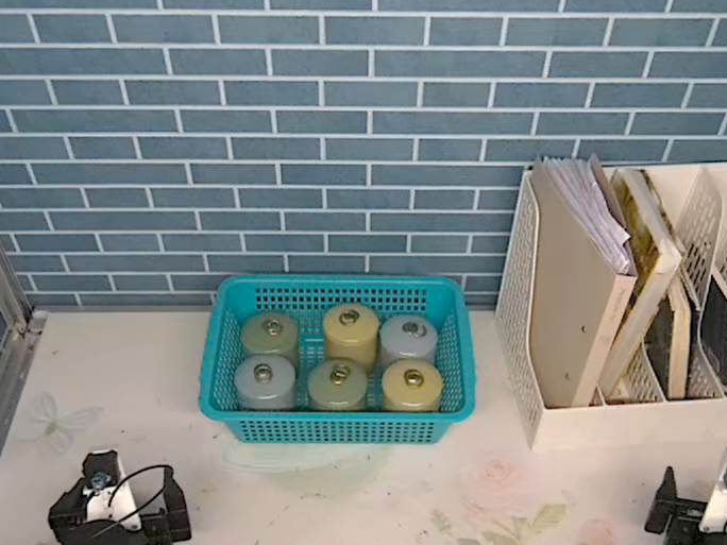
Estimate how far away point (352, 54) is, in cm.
95.0
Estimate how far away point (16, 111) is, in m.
1.006
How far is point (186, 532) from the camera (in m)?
0.870
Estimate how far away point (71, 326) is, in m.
1.231
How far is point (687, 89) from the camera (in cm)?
99.3
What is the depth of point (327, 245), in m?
1.178
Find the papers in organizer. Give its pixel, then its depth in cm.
(580, 186), 96.3 cm
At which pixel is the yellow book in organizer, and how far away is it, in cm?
(645, 255), 94.3 cm
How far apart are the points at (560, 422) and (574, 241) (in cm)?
26.0
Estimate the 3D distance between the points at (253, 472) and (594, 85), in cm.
66.5
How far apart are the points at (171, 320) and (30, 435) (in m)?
0.294
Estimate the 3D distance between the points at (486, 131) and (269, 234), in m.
0.347
